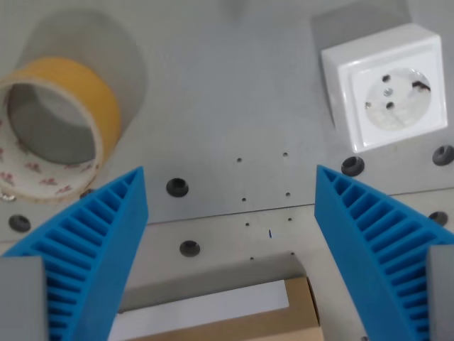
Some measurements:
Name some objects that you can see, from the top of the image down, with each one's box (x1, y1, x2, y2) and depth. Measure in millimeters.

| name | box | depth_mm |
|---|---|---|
| white power socket | [322, 23, 448, 153] | 278 |
| yellow tape roll | [0, 58, 121, 202] | 305 |
| brown cardboard box | [135, 278, 323, 341] | 339 |

